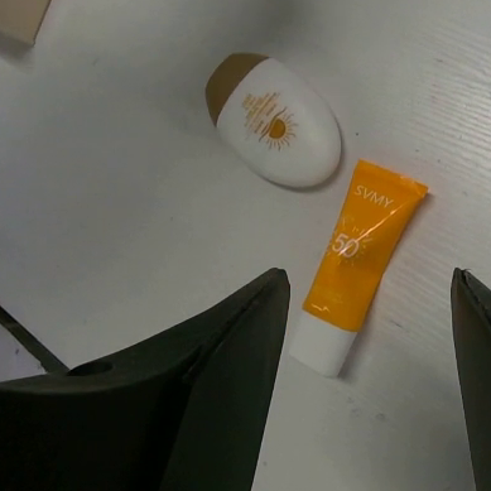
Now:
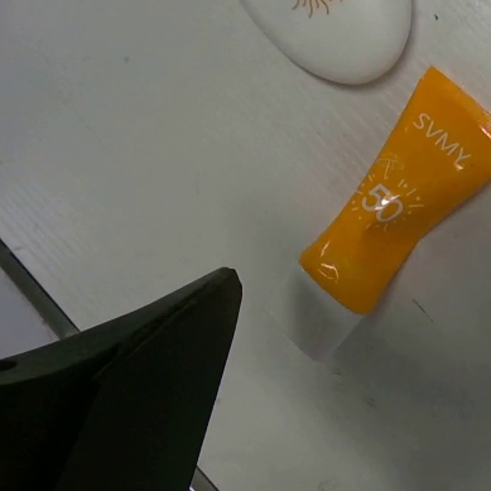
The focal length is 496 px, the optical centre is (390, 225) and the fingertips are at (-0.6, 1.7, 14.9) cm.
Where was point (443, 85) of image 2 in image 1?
[368, 167]
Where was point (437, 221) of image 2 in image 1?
[388, 256]
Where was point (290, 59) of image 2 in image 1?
[271, 182]
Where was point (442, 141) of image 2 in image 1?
[374, 198]
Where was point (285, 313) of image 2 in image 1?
[301, 349]
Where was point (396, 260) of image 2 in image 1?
[369, 290]
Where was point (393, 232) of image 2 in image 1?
[358, 265]
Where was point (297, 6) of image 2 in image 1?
[270, 147]
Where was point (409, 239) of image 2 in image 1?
[374, 273]
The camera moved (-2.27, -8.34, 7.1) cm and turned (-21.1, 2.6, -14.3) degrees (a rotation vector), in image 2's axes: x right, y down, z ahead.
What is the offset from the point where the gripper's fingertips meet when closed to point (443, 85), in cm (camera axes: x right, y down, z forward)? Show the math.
Match in image 1: (368, 167)
Lens distortion: small
Without the rotation = (368, 167) rotated by (21.1, -2.6, 14.3) degrees = (383, -42)
Parallax in y = -42 − 85 = -127 px
Pixels from centre = -42 − 225 = -267 px
Depth = (focal length × move down − pixels from centre × move ahead) ÷ parallax = (496 × (-8.34) − (-267) × 7.1) ÷ (-127) = (-4136.64 − (-1895.7)) ÷ (-127) = -2240.94 ÷ (-127) = 17.6 cm
Right of the camera = (x − centre x) × depth ÷ focal length = (443 − 390) × 17.6 ÷ 496 = 1.9 cm
Down from the camera = (y − centre y) × depth ÷ focal length = (85 − 225) × 17.6 ÷ 496 = -5.0 cm
Offset = (right, down, depth) − fingertips = (1.9, -5.0, 17.6) − (-0.6, 1.7, 14.9) = (2.5, -6.7, 2.7) cm
Between the fingers? no
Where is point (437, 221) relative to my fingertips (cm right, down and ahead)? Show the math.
Match in image 1: (388, 256)
Lens distortion: small
Without the rotation = (388, 256) rotated by (21.1, -2.6, 14.3) degrees = (381, 66)
Parallax in y = 66 − 221 = -155 px
Pixels from centre = 66 − 225 = -159 px
Depth = (focal length × move down − pixels from centre × move ahead) ÷ parallax = (496 × (-8.34) − (-159) × 7.1) ÷ (-155) = (-4136.64 − (-1128.9)) ÷ (-155) = -3007.74 ÷ (-155) = 19.4 cm
Right of the camera = (x − centre x) × depth ÷ focal length = (437 − 390) × 19.4 ÷ 496 = 1.8 cm
Down from the camera = (y − centre y) × depth ÷ focal length = (221 − 225) × 19.4 ÷ 496 = -0.2 cm
Offset = (right, down, depth) − fingertips = (1.8, -0.2, 19.4) − (-0.6, 1.7, 14.9) = (2.4, -1.9, 4.5) cm
Between the fingers? no
